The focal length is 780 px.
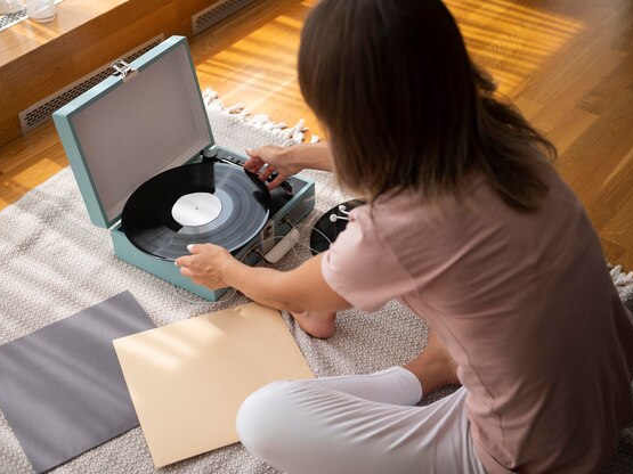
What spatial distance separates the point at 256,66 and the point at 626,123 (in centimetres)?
107

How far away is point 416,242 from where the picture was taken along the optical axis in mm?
907

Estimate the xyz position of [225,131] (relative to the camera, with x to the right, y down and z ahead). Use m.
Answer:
(-0.24, -0.28, 2.08)

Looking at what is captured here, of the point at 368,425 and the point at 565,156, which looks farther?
the point at 565,156

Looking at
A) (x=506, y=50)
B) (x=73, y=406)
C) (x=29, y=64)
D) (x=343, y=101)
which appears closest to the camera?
(x=343, y=101)

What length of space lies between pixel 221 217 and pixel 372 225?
2.37ft

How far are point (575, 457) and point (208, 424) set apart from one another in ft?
2.16

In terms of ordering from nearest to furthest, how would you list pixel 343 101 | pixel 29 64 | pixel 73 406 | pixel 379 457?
pixel 343 101
pixel 379 457
pixel 73 406
pixel 29 64

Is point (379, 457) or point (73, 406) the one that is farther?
point (73, 406)

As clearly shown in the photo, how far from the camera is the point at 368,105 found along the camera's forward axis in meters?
0.87

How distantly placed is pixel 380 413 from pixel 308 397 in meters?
0.12

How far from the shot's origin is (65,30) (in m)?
2.11

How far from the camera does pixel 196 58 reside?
7.80 ft

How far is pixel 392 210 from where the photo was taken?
0.92m

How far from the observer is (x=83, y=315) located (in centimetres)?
161

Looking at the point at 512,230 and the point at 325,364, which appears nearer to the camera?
the point at 512,230

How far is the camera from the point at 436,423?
1160mm

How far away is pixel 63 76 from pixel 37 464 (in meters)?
1.17

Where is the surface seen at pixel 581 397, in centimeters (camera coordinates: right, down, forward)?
(34, 20, 99)

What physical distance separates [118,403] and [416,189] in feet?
2.68

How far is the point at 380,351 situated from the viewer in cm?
155

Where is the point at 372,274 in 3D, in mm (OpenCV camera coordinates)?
(69, 45, 956)

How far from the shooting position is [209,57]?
7.80 feet
